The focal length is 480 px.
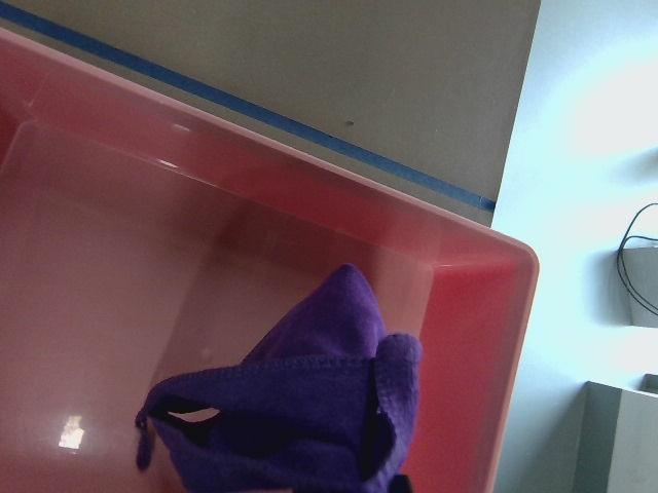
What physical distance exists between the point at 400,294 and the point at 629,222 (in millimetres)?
1485

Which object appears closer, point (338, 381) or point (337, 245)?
point (338, 381)

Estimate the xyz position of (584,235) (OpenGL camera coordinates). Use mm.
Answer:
(787, 29, -1471)

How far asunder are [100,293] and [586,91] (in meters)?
1.604

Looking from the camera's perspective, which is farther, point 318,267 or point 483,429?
point 318,267

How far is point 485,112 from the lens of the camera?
1.349 feet

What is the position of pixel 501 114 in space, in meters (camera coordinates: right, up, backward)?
(0.150, 0.114, -0.416)

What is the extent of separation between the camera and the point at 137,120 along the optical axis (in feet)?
0.849

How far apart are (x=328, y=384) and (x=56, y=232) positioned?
21.7cm

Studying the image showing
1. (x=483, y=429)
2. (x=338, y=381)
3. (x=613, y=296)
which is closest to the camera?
(x=338, y=381)

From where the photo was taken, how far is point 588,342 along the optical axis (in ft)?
4.801

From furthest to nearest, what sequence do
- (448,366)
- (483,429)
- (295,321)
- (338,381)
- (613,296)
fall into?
(613,296), (448,366), (483,429), (295,321), (338,381)

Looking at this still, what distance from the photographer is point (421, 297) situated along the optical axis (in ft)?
1.228

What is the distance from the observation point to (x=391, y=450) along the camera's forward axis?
0.162m

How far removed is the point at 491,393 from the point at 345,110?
228 millimetres

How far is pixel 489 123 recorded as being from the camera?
0.412 meters

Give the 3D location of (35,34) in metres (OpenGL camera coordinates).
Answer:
(-0.189, 0.135, -0.303)

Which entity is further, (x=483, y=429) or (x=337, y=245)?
(x=337, y=245)

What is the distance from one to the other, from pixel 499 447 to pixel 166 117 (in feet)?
0.867

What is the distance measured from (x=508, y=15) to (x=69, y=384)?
0.454 m

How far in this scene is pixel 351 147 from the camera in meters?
0.368

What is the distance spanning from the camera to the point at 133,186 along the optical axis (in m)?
0.313

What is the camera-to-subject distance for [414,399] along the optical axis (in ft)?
0.555
